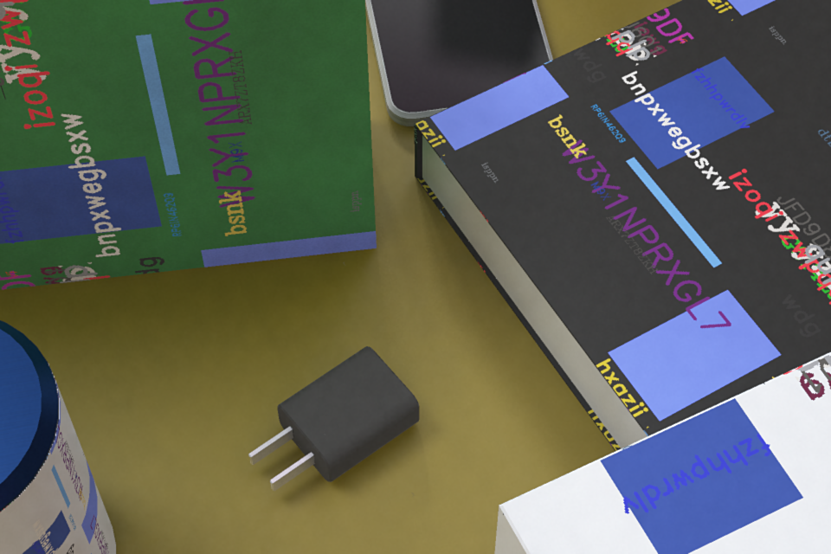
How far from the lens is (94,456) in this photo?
56.8 centimetres

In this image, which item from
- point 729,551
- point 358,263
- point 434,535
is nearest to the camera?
point 729,551

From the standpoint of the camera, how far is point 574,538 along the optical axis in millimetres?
469

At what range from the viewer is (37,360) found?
0.46m

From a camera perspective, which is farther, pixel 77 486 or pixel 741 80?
pixel 741 80

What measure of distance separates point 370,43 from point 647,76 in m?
0.12

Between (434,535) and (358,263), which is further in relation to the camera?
(358,263)

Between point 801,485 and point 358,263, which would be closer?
point 801,485

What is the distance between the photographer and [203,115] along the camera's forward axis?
0.54 metres

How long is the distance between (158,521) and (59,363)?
0.08m

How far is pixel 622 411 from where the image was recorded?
21.64 inches

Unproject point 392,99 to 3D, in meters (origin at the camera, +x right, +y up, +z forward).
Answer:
(-0.009, 0.071, 0.645)

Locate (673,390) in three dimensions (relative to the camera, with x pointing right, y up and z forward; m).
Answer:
(0.086, -0.038, 0.542)

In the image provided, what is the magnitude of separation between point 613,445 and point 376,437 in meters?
0.08

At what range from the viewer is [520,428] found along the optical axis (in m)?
0.57

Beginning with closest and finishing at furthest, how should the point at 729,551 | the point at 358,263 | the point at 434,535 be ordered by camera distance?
the point at 729,551 → the point at 434,535 → the point at 358,263

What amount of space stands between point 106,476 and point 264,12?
6.90 inches

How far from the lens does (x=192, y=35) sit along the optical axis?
504 millimetres

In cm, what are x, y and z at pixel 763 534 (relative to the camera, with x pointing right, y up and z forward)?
(10.1, -7.5, 46.9)

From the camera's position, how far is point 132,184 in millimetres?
563

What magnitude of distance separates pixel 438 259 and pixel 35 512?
207mm

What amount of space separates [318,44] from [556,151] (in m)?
0.12

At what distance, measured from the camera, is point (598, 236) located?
577 mm
